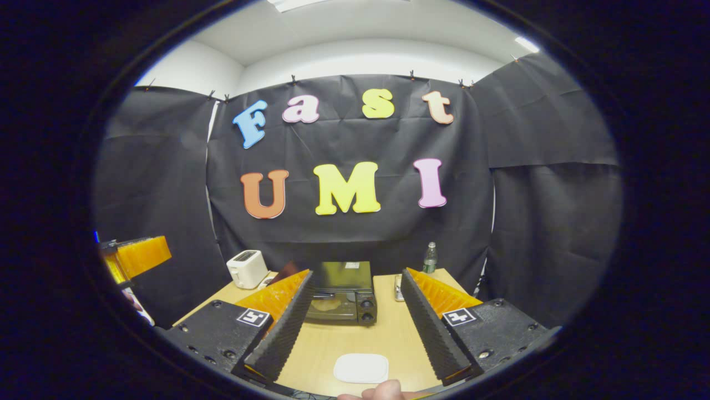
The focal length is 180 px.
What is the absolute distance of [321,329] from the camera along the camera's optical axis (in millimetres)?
437

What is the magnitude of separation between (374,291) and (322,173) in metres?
0.748

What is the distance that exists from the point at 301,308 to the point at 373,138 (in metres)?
1.025

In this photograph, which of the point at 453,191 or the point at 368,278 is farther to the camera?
the point at 453,191

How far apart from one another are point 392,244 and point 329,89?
1180 mm

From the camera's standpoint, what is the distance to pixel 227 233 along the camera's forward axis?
86.9 centimetres

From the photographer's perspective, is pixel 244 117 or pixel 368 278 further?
pixel 244 117

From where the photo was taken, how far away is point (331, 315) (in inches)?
18.46

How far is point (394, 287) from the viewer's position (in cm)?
70.1

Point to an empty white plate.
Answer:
(361, 368)

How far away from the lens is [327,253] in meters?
0.974

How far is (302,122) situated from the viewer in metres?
0.950

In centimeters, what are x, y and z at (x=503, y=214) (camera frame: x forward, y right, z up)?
(83.6, 93.5, -7.7)

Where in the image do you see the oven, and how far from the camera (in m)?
[342, 296], 0.455 m

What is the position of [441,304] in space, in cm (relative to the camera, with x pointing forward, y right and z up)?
(8.2, 5.2, -6.9)

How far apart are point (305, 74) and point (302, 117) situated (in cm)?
48.6

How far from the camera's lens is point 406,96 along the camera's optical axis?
3.167ft

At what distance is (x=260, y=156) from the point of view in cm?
92.9
